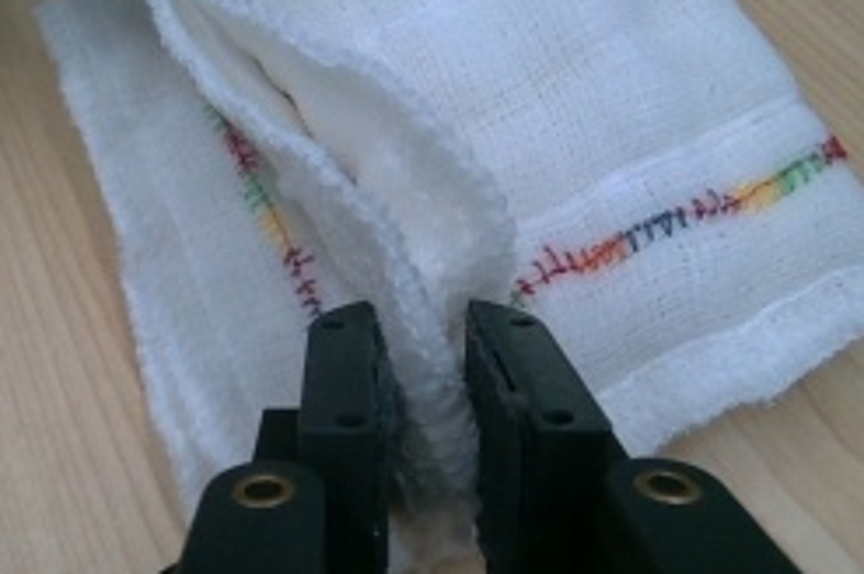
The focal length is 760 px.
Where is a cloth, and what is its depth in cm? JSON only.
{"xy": [515, 127], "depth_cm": 11.8}
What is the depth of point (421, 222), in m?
0.105
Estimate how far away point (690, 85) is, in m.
0.123
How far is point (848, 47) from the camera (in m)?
0.187
